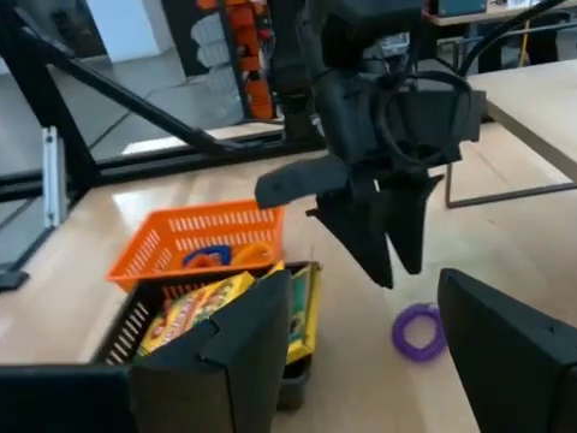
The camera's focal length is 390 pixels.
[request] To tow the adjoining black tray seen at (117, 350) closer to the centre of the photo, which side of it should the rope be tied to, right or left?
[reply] right
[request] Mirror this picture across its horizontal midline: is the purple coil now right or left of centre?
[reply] right
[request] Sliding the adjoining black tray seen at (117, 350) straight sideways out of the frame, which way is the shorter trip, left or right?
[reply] left
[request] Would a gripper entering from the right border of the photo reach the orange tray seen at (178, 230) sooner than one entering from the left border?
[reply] no
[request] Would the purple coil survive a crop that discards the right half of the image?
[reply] no
